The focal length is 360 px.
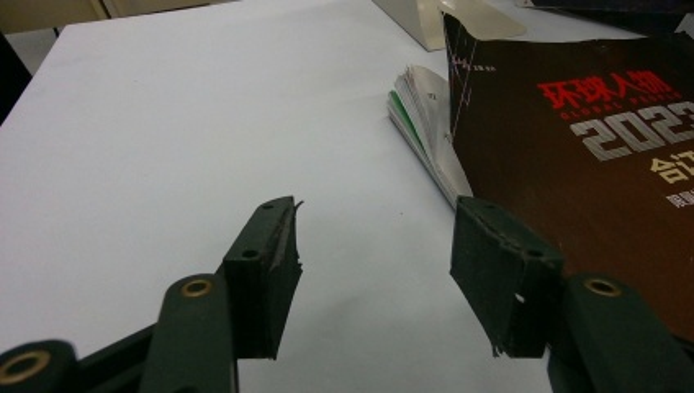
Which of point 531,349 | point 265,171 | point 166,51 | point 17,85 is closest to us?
point 531,349

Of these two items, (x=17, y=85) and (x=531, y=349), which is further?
(x=17, y=85)

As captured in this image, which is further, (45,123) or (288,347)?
(45,123)

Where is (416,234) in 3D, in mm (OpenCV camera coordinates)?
(29, 15, 142)

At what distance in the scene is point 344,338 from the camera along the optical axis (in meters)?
0.116

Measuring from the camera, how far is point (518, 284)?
0.220ft

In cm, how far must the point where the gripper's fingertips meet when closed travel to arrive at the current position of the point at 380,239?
3.1

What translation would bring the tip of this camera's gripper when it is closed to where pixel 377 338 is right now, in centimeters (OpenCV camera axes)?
(0.0, 3.9, 0.3)

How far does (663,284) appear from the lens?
118 millimetres

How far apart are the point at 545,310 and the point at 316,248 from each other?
0.088 meters

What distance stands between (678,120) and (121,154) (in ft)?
0.913

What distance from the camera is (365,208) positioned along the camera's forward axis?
153mm

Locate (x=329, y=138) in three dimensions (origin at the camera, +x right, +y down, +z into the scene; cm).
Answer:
(-0.8, -3.1, 18.7)

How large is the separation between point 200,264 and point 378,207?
7.6cm

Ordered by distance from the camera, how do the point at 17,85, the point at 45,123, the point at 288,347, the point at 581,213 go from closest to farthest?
the point at 288,347, the point at 581,213, the point at 45,123, the point at 17,85

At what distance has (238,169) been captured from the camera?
0.174m

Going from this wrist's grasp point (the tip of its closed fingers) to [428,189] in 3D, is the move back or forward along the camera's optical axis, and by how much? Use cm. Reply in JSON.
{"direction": "forward", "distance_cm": 4.6}

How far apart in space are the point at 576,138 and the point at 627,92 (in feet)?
0.166

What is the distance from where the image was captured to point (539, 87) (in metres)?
0.179

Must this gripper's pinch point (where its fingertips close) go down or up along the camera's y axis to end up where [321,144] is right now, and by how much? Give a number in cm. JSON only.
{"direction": "up", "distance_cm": 3.3}

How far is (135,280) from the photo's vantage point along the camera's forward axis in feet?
0.439

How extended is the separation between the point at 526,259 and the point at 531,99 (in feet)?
0.451

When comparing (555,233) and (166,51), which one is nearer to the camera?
(555,233)

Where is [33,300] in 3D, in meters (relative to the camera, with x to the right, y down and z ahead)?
(-0.115, 0.038, 0.130)

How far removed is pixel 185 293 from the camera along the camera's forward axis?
0.065m

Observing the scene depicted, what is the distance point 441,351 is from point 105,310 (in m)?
0.117

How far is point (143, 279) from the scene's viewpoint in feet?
0.439
